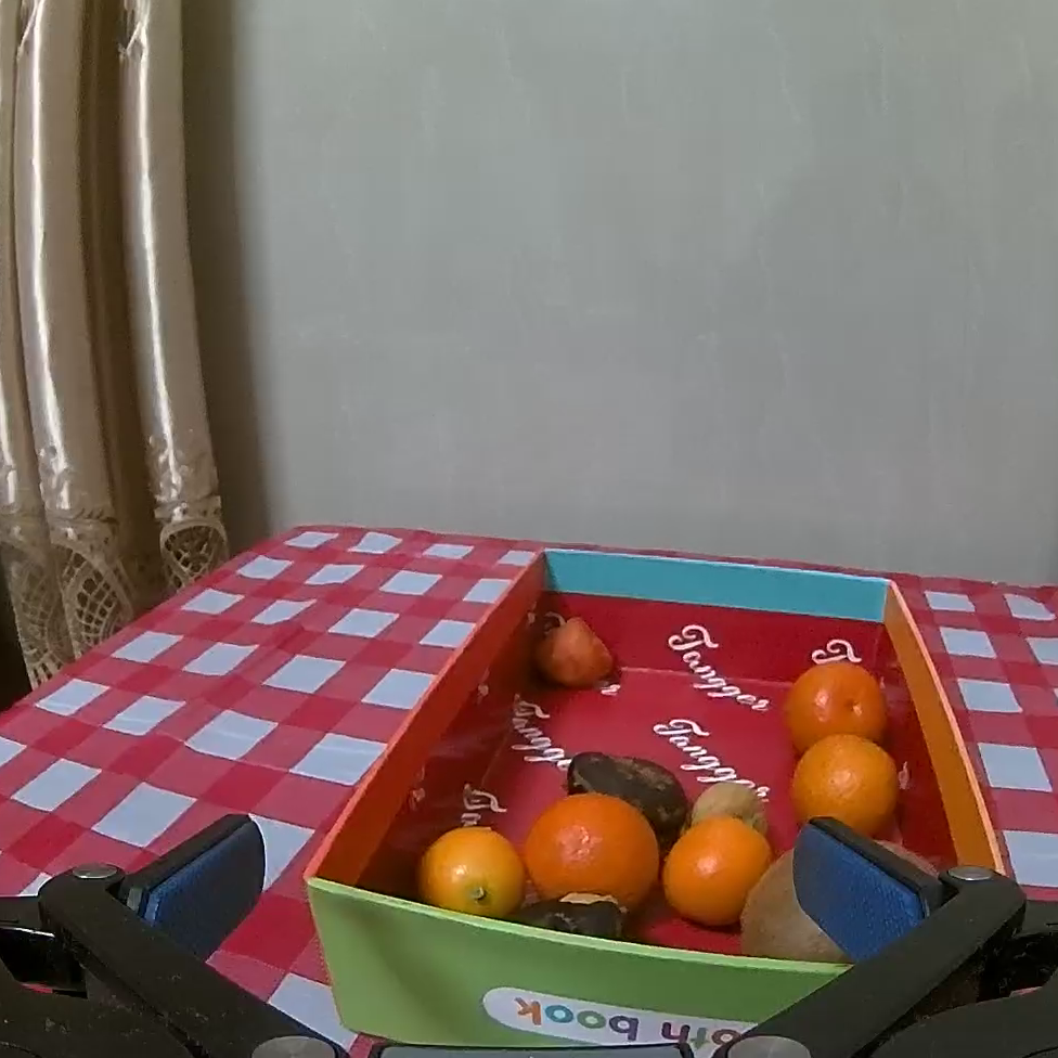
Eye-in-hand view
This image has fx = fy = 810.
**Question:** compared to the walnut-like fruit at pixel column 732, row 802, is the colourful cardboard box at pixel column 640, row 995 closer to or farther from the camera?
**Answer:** closer

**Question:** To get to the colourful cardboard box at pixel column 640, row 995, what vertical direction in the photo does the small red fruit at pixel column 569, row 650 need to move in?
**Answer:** down

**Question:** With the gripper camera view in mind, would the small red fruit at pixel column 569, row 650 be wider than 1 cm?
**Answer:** yes

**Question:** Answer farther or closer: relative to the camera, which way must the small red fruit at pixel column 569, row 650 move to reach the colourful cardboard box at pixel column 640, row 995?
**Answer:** closer

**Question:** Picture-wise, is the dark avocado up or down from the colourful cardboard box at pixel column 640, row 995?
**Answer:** up

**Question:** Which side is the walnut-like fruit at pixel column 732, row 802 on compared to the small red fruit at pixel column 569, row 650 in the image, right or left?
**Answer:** right

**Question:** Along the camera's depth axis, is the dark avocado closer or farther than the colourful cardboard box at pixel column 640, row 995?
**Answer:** farther

